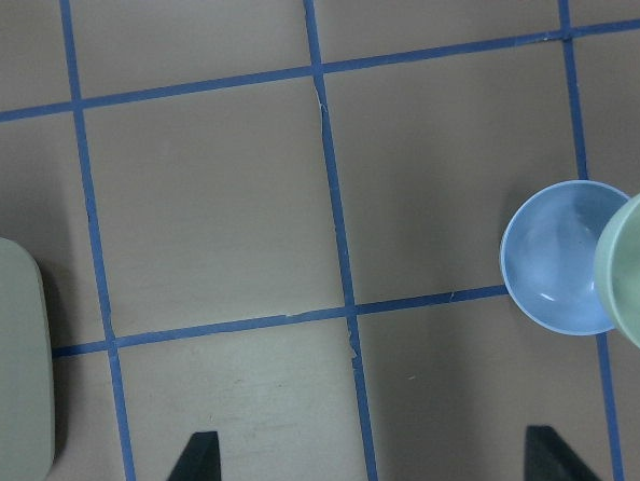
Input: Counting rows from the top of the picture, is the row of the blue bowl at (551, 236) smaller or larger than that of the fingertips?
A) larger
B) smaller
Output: B
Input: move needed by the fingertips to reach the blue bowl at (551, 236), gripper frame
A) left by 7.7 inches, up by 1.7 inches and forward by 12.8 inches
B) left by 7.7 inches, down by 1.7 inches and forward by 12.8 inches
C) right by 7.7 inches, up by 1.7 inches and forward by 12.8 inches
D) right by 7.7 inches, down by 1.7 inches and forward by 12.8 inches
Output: C
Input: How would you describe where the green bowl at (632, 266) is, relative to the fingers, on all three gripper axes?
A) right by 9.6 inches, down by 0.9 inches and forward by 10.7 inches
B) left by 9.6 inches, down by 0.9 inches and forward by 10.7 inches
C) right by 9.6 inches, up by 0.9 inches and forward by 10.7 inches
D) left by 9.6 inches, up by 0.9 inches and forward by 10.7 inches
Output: C
